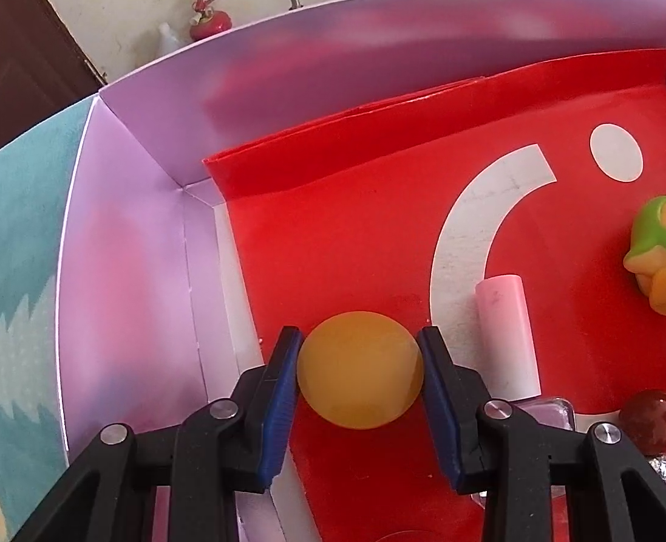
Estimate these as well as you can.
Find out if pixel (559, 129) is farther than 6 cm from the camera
Yes
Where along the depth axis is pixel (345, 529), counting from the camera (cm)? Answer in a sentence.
Relative to the camera, pixel (345, 529) sits at a depth of 10.7 cm.
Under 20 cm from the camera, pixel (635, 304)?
Yes
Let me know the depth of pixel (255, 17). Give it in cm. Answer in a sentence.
Relative to the camera, pixel (255, 17) sits at a depth of 93.2 cm.
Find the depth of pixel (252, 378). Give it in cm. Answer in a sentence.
The range from the camera to pixel (252, 378) is 9.3 cm.
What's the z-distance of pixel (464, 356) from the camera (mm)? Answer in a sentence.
The depth of pixel (464, 356) is 121 mm.
